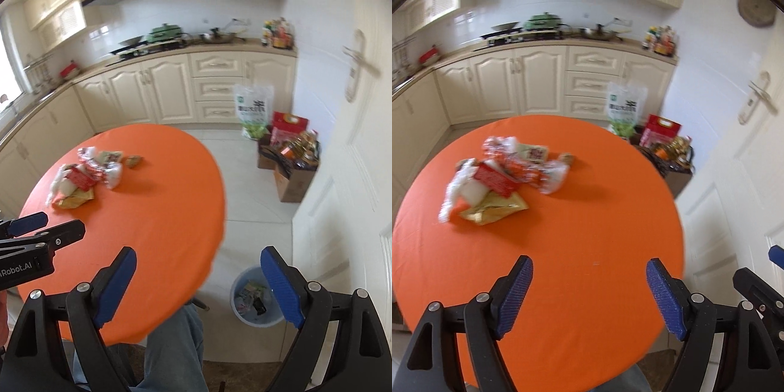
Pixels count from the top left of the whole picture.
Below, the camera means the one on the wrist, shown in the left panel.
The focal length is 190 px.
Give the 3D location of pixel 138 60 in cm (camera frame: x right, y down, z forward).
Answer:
(-50.7, -119.9, 126.5)

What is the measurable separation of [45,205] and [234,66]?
4.945 ft

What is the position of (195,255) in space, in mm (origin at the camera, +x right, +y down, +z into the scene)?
(0, 89, 269)

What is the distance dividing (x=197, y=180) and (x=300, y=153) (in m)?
0.888

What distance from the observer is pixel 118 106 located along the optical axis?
1687 millimetres

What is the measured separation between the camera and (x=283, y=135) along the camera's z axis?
114.3cm

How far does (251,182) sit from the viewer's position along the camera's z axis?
1315mm

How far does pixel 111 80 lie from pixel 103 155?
1.586 m

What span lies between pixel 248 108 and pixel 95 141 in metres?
1.249

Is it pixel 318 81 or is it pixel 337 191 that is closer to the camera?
pixel 337 191

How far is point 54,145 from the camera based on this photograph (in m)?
1.409

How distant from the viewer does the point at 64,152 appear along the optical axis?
62.09 inches

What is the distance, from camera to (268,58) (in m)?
1.061

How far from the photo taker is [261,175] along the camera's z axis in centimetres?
134.1

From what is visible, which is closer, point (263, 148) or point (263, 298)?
point (263, 298)

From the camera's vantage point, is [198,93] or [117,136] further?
[198,93]

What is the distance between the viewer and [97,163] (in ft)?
1.266

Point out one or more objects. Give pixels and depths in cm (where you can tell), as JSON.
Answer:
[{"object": "rice bag", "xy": [253, 111], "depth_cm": 136.2}, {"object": "white door", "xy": [382, 180]}, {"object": "blue trash bin", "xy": [257, 298], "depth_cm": 80.0}, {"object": "small brown scrap", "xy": [134, 161], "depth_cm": 41.1}]
